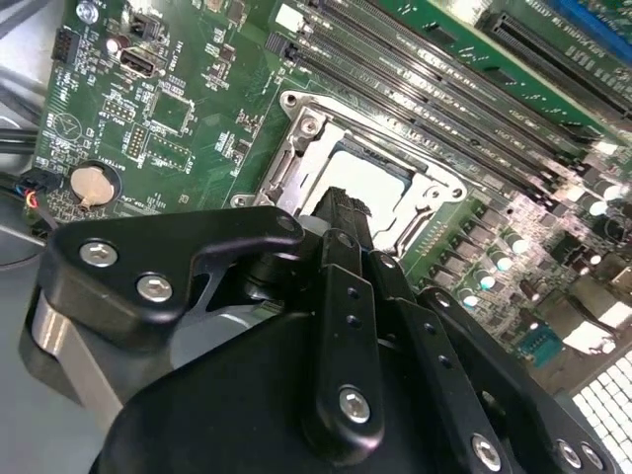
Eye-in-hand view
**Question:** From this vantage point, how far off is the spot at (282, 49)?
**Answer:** around 0.148 metres

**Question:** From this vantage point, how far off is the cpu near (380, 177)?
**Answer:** around 0.184 metres

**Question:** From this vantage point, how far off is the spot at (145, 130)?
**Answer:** around 0.179 metres

